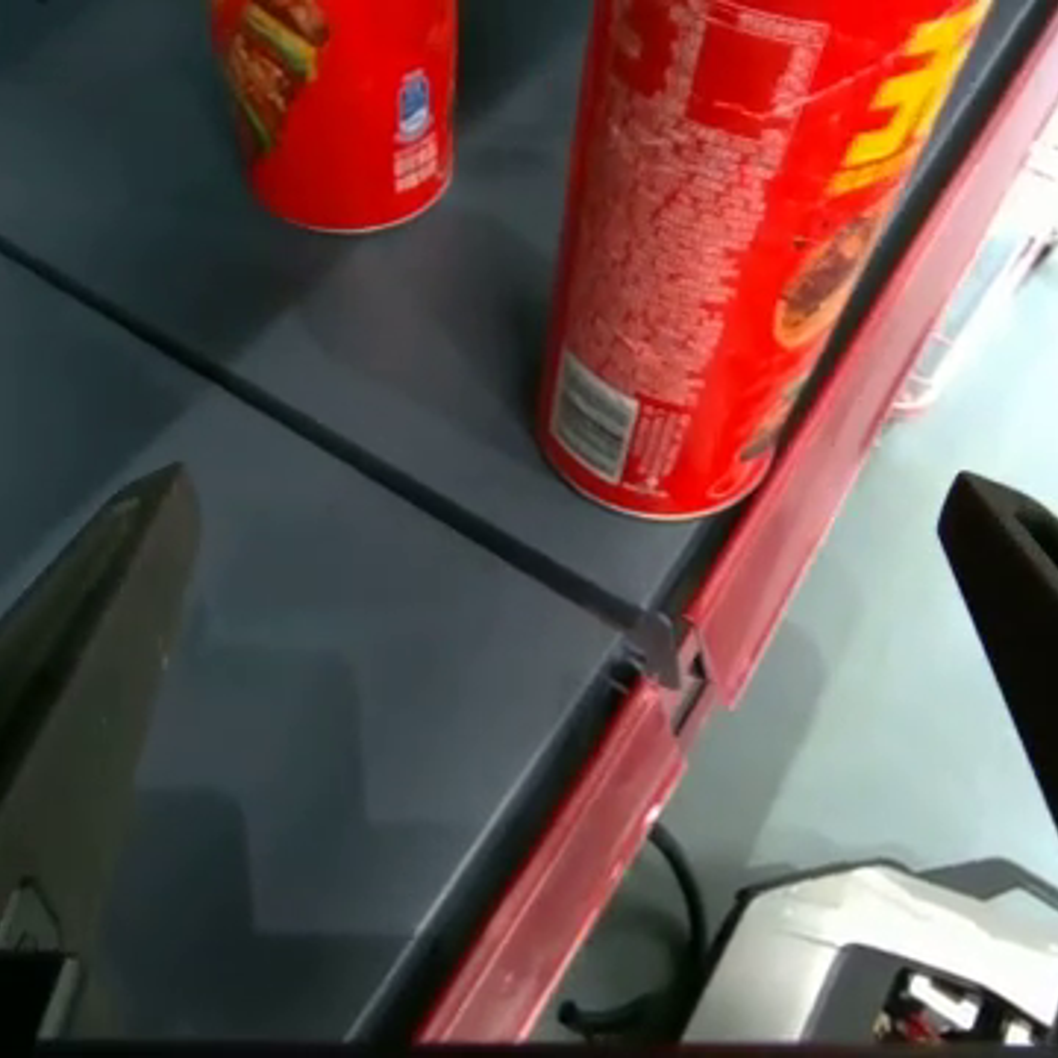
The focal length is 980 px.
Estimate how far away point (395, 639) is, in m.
0.237
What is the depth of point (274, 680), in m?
0.231
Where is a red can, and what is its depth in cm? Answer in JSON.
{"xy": [339, 63], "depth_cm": 25.4}
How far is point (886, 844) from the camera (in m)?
1.124
